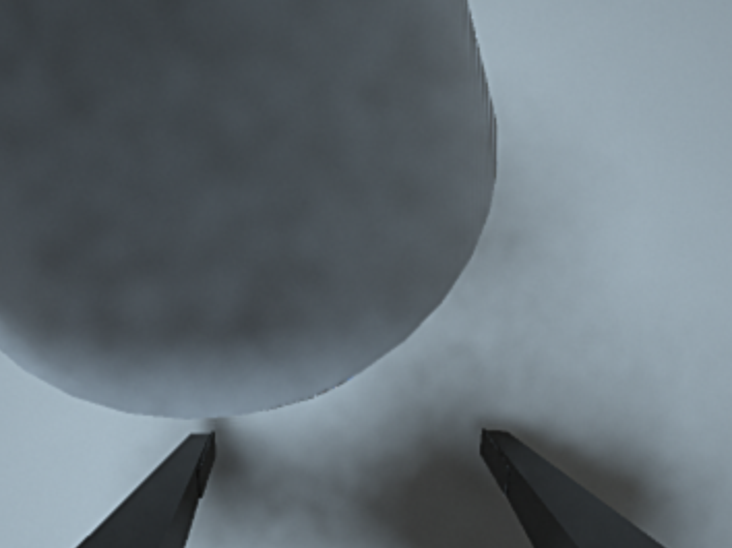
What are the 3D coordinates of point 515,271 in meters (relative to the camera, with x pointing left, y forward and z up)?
(-0.046, 0.142, 0.001)

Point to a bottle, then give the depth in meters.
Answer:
[162, 114], 0.016 meters

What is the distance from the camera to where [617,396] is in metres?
0.135

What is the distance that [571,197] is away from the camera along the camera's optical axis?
0.152 m

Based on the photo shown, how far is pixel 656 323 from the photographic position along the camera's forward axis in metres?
0.143

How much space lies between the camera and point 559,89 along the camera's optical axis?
16.4 cm

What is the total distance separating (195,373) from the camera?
1.10 inches

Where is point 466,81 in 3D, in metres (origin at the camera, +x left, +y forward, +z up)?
(-0.006, 0.029, 0.013)

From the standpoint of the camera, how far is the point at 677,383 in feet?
0.452

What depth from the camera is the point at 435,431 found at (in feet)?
0.411

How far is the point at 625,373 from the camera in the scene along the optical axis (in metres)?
0.137
